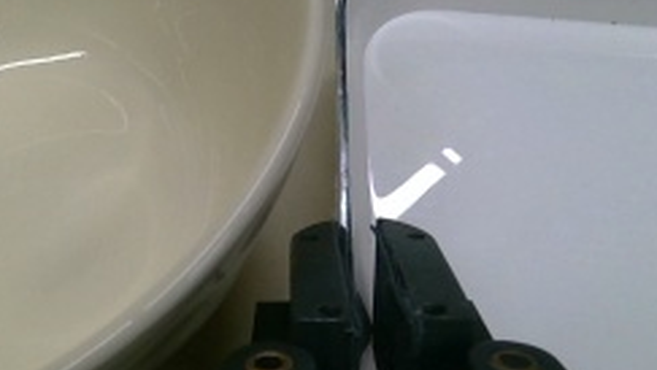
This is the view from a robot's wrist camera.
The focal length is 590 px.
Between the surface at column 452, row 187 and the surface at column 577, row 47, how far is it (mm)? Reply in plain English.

The distance of the surface at column 577, row 47 from the surface at column 452, row 187 is about 65 millimeters.

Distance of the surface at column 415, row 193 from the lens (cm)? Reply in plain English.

The surface at column 415, row 193 is at a depth of 15.2 centimeters.

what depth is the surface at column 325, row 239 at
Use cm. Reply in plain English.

The camera is separated from the surface at column 325, row 239 by 9.9 centimeters.

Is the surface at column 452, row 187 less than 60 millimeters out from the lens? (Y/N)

N

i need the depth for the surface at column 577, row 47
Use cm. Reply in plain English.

The distance between the lens and the surface at column 577, row 47 is 18.0 centimeters.

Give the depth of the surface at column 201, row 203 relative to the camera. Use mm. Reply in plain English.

The surface at column 201, row 203 appears at a camera distance of 137 millimeters.

